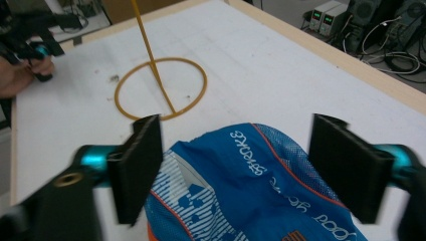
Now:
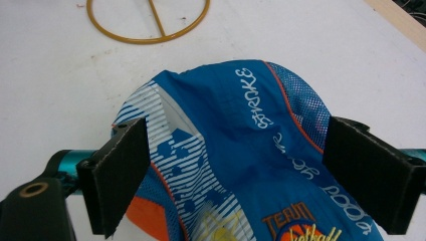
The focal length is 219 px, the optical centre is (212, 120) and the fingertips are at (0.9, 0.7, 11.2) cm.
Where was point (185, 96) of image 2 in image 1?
[195, 158]
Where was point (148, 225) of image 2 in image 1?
out of view
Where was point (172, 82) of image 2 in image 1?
[184, 149]
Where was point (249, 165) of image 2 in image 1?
[254, 208]
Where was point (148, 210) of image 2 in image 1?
out of view
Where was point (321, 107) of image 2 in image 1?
[299, 150]
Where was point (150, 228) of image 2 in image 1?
out of view
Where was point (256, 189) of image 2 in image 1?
[259, 225]
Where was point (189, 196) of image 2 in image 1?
[207, 240]
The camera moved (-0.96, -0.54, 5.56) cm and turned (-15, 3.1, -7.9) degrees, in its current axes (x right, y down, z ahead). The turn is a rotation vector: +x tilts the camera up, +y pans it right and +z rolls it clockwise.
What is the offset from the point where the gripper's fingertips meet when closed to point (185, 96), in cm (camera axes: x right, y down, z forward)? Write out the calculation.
Same point in image 1: (195, 158)
Lens distortion: small
Without the rotation = (195, 158) rotated by (15, -3.1, 7.9) degrees = (182, 97)
Parallax in x = 182 - 185 = -3 px, too small to triangulate
Estimated depth: about 17.4 cm
Right of the camera = (x - centre x) * depth / focal length = (185 - 212) * 17.4 / 219 = -2.1 cm
Down from the camera = (y - centre y) * depth / focal length = (96 - 120) * 17.4 / 219 = -1.9 cm
Offset = (right, down, depth) - fingertips = (-2.1, -1.9, 17.4) - (0.9, 0.7, 11.2) = (-3.0, -2.6, 6.2) cm
Would the fingertips close on that exact spot? no
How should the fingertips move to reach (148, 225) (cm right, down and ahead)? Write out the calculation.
Same point in image 1: out of view, so can't triangulate
Estimated depth: about 16.7 cm
Right of the camera: about -5.0 cm
Down from the camera: about 8.1 cm
Offset = (right, down, depth) - fingertips = (-5.0, 8.1, 16.7) - (0.9, 0.7, 11.2) = (-5.9, 7.4, 5.5) cm
Would the fingertips close on that exact spot? no
